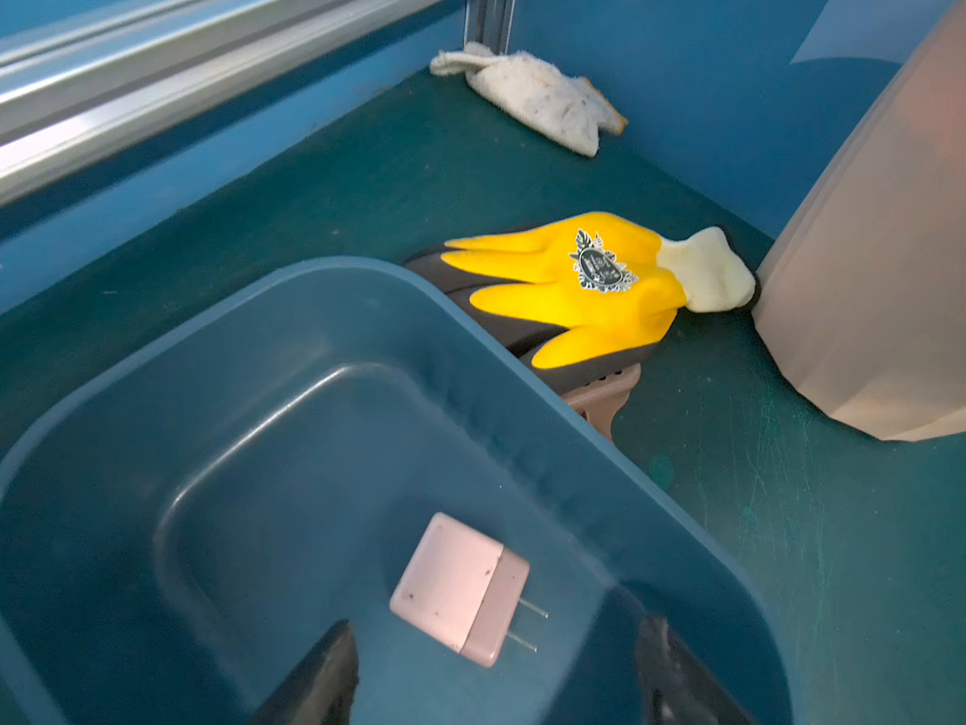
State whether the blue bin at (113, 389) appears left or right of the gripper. left
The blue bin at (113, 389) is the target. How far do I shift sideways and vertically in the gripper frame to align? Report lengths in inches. 5.0 inches left, 1.1 inches up
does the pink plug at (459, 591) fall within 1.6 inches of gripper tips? no
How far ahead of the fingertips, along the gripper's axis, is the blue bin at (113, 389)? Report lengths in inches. 2.2 inches
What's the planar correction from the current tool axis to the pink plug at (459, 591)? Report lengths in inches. 0.6 inches left, 2.1 inches down
